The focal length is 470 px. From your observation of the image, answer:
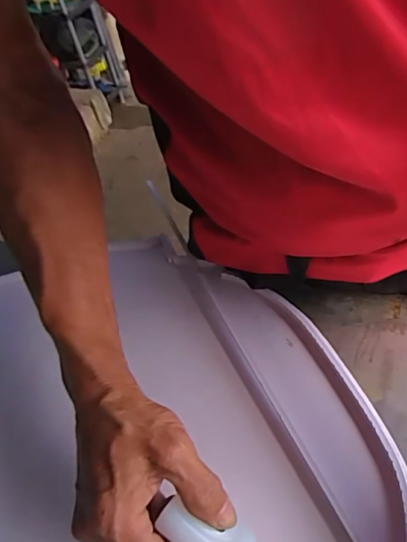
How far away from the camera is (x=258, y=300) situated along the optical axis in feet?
1.563

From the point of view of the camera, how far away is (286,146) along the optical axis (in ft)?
0.867

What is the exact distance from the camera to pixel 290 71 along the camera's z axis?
0.769ft

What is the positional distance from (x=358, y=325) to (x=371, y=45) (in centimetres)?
27.6

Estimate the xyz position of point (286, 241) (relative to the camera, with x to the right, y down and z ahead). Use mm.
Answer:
(67, -19, 352)

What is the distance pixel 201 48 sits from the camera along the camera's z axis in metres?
0.227

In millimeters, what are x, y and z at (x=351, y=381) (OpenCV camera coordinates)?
(133, 99, 384)

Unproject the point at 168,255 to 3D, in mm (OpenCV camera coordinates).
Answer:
(-31, -11, 539)

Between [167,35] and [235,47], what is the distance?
0.104 feet

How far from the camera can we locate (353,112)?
0.251 meters

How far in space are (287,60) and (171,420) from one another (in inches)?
8.23

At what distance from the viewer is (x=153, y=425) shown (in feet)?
0.915

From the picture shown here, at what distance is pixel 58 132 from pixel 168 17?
165 millimetres

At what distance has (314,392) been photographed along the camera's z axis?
38.8 cm

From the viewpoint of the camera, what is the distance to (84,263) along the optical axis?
0.344m

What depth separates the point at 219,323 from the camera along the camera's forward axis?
0.460 m

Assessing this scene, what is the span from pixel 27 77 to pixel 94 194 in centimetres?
8.5

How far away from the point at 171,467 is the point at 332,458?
0.487 ft
